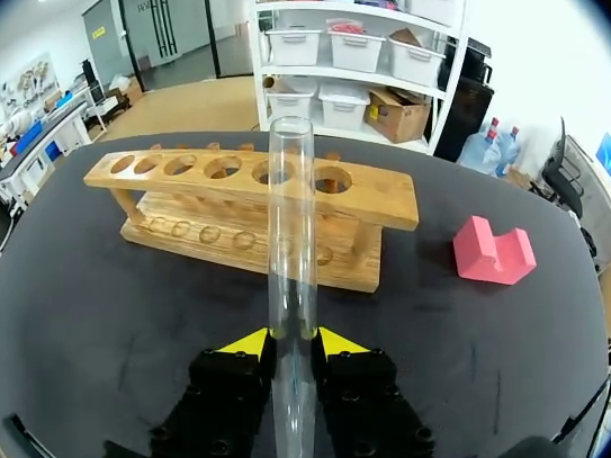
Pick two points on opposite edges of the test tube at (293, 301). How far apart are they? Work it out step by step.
Physical size ≈ 2.0 cm
Opposite edges: (269, 302), (315, 301)
Size in the image = sqrt((315 - 269)^2 + (302 - 301)^2) = 46 px
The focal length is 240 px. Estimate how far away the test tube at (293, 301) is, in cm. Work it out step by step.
Depth = focal length * physical size / size in the image = 240 * 2.0 / 46 = 10.4 cm
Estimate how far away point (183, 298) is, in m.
0.166
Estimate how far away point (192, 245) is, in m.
0.177
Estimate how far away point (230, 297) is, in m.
0.168
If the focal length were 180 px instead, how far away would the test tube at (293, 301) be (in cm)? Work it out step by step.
Depth = focal length * physical size / size in the image = 180 * 2.0 / 46 = 7.8 cm
